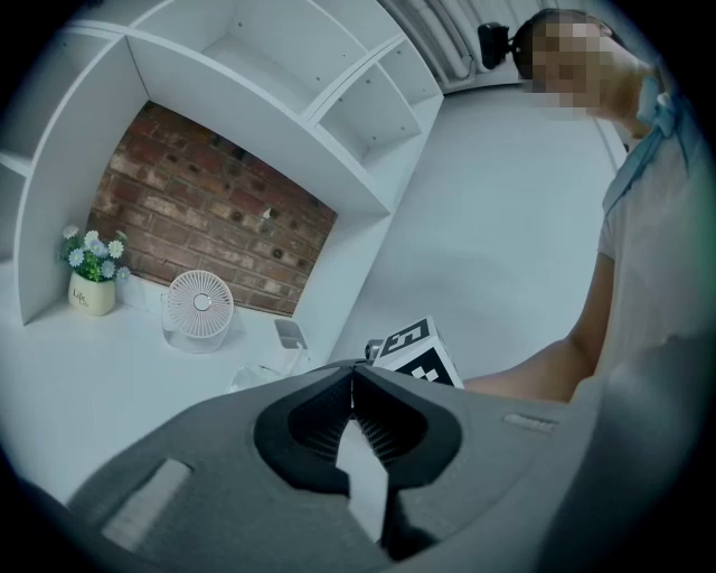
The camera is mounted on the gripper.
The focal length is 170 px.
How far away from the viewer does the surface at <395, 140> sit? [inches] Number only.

19.2

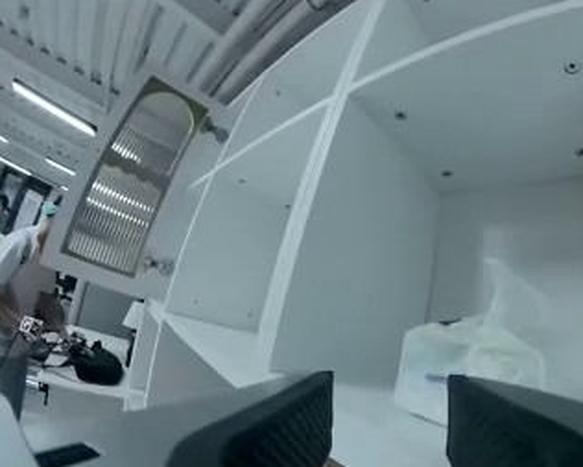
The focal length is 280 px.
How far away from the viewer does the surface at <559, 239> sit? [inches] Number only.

9.3

